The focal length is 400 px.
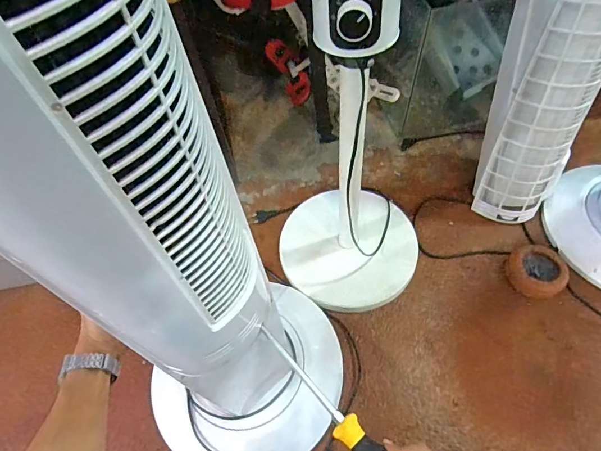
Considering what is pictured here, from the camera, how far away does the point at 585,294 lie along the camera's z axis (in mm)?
770

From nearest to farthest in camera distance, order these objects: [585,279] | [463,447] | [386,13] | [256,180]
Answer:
[386,13] → [463,447] → [585,279] → [256,180]

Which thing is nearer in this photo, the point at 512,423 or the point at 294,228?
the point at 512,423

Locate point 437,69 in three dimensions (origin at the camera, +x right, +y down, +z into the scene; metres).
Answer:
(0.343, -0.391, 1.000)

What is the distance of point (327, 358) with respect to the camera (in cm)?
72.5

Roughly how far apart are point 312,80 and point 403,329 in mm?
613

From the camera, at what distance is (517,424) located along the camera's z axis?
67.5 cm

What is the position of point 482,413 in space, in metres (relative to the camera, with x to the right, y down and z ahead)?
(0.313, 0.324, 0.688)

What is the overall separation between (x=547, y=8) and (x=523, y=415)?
65.1 centimetres

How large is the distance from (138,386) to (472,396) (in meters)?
0.598

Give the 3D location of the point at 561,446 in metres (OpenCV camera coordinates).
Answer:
(0.425, 0.358, 0.648)

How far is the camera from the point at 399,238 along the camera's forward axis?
857 mm

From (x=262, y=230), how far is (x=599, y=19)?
687 millimetres

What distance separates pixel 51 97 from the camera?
15.3 cm

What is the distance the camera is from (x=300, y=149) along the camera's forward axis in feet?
3.433

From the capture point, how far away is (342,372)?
721 millimetres

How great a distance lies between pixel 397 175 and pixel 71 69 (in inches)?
35.25

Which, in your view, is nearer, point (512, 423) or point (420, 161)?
point (512, 423)

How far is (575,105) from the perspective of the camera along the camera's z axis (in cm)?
68.9

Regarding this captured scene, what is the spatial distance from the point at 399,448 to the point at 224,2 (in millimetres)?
830

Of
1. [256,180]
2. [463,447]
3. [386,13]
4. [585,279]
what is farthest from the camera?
[256,180]

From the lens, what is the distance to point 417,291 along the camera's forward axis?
2.640 feet
